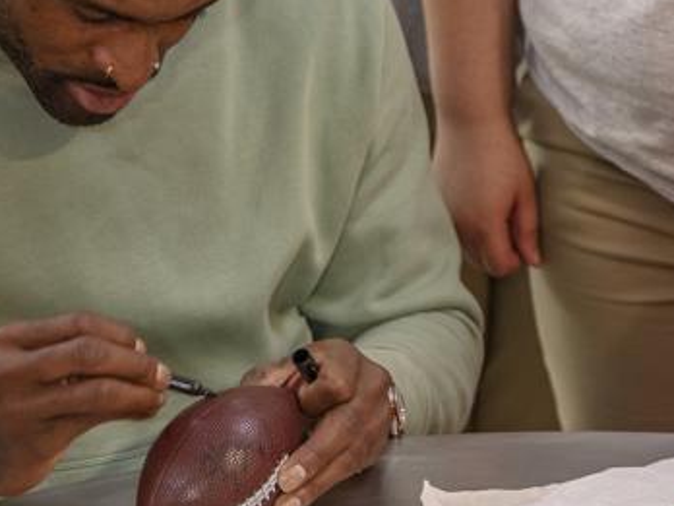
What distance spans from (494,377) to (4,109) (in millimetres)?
1032

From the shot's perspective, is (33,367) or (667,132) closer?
(33,367)

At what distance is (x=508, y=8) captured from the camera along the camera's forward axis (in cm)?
208

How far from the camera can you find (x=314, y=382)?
1.50 metres

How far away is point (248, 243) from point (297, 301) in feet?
0.40

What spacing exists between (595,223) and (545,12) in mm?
224

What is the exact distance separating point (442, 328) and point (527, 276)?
582 mm

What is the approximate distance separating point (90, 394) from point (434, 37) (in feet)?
2.89

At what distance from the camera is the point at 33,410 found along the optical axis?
1.33 meters

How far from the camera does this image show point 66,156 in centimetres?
162

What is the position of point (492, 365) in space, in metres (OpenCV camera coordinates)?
(0.20, 0.14, 2.46)

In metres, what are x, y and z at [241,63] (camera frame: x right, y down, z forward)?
(-0.09, -0.17, 1.73)

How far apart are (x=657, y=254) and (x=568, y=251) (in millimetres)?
116

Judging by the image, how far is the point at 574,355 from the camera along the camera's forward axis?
2.08 meters

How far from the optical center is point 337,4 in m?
1.78

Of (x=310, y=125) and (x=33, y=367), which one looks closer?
(x=33, y=367)

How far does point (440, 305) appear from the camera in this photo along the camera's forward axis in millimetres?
1809

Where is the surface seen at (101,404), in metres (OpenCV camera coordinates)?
(-0.16, 0.10, 1.33)

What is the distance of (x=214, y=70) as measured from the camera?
1699mm

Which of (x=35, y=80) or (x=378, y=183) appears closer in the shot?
(x=35, y=80)

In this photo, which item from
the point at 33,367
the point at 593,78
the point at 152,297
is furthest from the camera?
the point at 593,78

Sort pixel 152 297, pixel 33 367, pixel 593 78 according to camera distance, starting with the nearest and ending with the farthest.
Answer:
pixel 33 367 → pixel 152 297 → pixel 593 78

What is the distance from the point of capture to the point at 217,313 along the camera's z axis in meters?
1.67
